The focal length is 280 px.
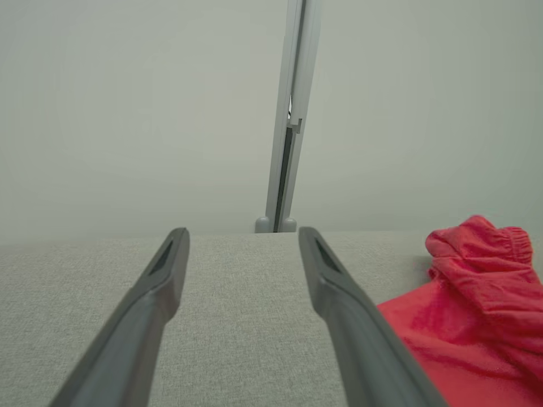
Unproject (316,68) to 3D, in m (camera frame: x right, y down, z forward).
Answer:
(0.102, -0.306, 0.646)

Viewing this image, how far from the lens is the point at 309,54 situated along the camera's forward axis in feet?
2.076

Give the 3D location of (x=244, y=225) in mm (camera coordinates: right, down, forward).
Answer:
(-77, 62, 774)

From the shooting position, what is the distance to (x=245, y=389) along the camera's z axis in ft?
0.637

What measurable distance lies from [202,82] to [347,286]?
0.626m

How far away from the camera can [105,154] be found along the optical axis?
611 mm

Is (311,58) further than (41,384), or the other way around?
(311,58)

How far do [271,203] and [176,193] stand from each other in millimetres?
256

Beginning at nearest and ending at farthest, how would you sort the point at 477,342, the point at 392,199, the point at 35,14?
the point at 477,342 < the point at 35,14 < the point at 392,199

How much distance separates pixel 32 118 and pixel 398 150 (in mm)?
881

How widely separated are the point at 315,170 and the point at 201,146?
0.303 metres

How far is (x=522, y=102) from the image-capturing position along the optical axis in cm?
79.0

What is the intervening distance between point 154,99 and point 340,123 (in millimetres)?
443

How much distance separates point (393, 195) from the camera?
0.831 m

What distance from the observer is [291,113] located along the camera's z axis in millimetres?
683

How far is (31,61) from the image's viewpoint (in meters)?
0.506

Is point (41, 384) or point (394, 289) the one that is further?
point (394, 289)

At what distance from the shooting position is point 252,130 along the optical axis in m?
0.674

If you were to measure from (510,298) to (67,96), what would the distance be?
2.525 feet

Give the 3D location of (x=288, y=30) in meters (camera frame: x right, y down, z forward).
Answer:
(0.037, -0.374, 0.608)

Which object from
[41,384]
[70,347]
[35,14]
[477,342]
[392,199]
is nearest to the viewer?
[41,384]

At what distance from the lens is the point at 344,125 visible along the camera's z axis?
0.714m
